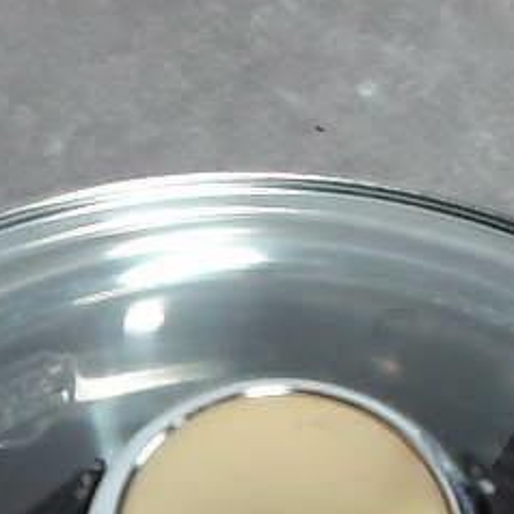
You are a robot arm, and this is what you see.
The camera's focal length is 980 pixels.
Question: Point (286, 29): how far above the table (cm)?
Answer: It's 0 centimetres up.

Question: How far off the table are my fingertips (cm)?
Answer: The drop is 18 centimetres.

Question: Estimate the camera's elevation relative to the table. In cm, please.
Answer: It's 30 centimetres up.

